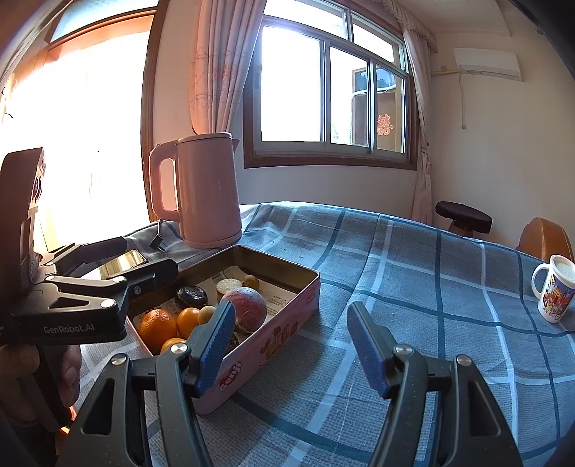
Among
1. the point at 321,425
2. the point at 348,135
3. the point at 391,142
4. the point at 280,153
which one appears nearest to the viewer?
the point at 321,425

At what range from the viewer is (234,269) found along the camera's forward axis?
1.092 ft

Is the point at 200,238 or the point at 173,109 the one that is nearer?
the point at 200,238

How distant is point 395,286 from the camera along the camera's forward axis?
0.992 feet

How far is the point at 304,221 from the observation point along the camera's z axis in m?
0.464

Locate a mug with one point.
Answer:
[553, 291]

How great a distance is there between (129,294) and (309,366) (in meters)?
0.168

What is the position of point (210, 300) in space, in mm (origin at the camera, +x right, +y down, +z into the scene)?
(-105, 69, 272)

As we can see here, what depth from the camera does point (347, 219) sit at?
0.443 m

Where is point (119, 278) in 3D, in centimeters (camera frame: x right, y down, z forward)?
(-9.4, 1.7, 9.4)

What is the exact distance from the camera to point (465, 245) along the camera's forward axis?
1.076 ft

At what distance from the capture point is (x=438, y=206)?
166.8cm

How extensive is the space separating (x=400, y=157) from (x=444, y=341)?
2184 millimetres

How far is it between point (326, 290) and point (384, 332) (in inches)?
8.49

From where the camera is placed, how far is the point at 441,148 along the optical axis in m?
1.841

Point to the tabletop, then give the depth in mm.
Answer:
(413, 259), 355 mm

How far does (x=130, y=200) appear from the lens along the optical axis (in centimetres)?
91.0

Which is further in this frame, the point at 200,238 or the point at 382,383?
the point at 200,238

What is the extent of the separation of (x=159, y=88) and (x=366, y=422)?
1317 millimetres
